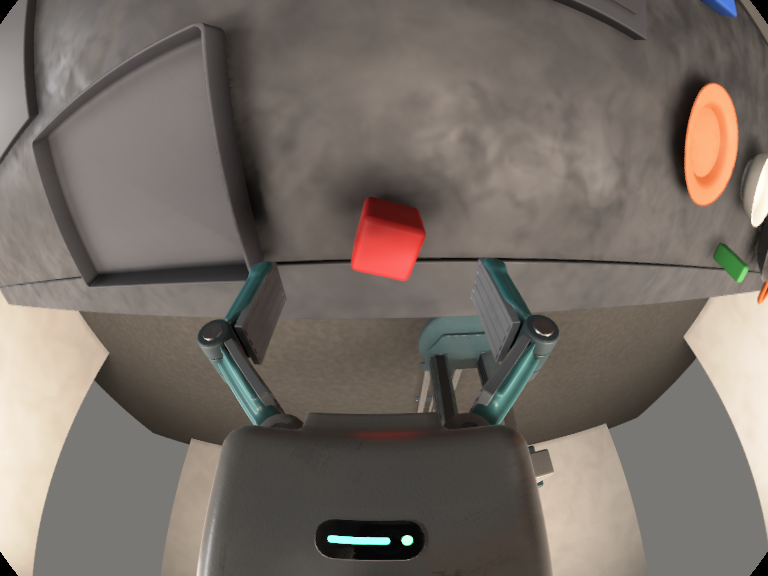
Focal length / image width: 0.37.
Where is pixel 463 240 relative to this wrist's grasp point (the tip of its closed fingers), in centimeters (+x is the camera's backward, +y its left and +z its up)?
(-6.5, -6.2, 3.1)

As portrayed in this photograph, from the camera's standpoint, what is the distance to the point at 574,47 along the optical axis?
0.104m

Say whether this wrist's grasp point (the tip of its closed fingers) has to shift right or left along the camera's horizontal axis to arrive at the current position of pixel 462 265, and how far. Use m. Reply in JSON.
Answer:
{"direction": "right", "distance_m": 0.063}

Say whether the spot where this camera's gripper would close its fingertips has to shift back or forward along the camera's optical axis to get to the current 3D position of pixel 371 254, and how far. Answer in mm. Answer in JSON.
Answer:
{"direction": "forward", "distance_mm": 28}

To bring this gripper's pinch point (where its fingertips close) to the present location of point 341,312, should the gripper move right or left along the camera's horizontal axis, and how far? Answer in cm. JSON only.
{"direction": "left", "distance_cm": 3.3}

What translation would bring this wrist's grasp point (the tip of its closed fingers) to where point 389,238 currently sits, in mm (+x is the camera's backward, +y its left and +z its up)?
(-21, -6, 23)

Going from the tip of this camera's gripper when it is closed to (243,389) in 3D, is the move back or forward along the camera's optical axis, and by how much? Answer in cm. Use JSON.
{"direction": "back", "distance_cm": 5.7}

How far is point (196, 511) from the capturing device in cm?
224.9

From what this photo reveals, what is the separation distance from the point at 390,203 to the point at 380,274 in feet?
0.152

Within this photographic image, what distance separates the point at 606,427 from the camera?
3033 mm

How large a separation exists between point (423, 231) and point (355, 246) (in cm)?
4.1

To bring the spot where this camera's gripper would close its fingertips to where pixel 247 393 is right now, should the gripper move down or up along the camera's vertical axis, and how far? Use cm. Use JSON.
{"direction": "down", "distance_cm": 3.6}

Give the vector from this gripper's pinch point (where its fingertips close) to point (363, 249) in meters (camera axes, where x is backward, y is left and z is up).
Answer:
(-0.025, 0.009, 0.018)

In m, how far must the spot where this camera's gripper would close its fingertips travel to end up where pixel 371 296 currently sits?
0.092

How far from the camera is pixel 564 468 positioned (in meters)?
2.712

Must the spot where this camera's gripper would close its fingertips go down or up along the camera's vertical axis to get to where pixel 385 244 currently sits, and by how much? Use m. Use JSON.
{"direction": "up", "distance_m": 0.020}

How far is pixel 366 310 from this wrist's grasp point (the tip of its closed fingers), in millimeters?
104

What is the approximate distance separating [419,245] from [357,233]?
0.040 m

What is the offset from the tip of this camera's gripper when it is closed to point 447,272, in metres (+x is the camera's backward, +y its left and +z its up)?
(-0.077, -0.052, 0.007)

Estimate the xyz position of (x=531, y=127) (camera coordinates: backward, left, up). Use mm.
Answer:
(-145, -97, 105)
